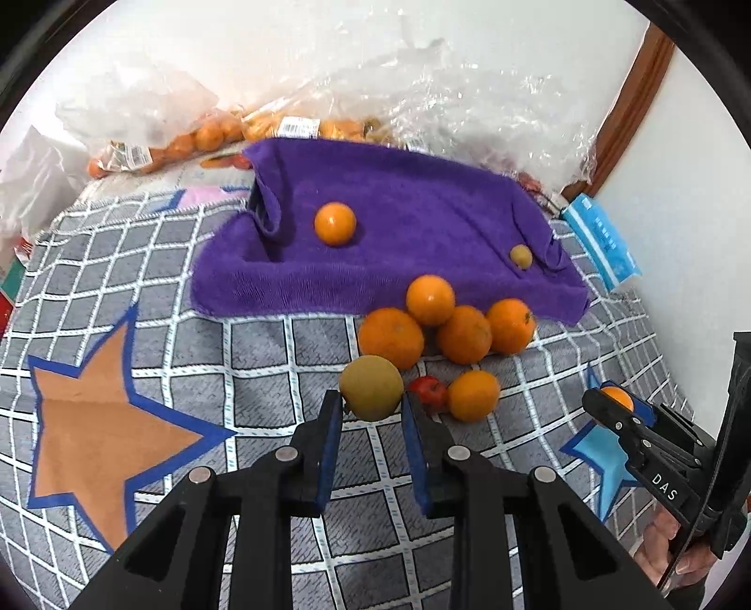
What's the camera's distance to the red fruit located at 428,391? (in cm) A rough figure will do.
It's 17 centimetres away.

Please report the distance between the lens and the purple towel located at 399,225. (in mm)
I'd estimate 262 millimetres.

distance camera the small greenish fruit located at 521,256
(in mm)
Roughly 264 millimetres from the viewpoint.

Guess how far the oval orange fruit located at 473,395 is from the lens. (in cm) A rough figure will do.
16 centimetres or so.

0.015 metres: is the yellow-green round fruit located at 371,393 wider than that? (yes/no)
Yes

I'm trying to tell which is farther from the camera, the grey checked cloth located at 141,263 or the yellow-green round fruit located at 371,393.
I'd go with the grey checked cloth.

